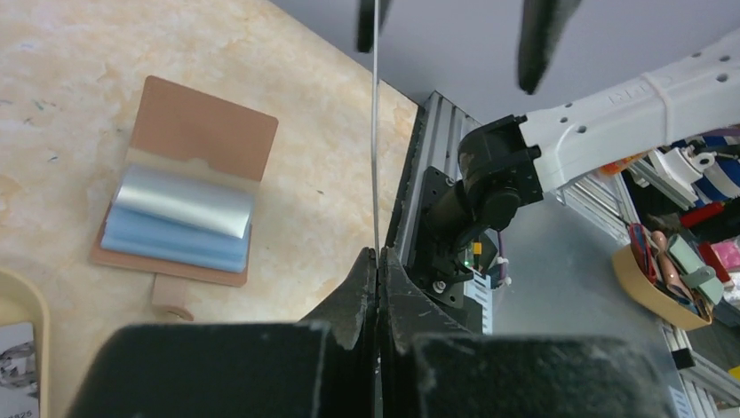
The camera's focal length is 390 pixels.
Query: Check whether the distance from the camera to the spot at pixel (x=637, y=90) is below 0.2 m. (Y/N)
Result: N
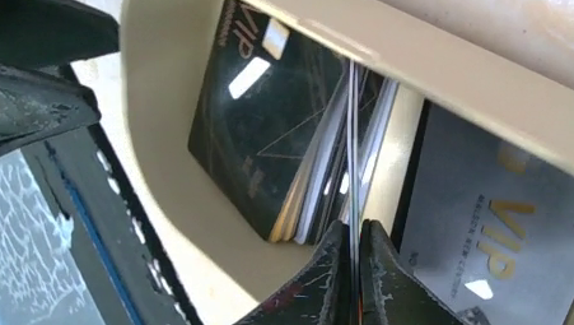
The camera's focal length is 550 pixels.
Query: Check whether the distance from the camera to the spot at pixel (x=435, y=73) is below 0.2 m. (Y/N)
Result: Y
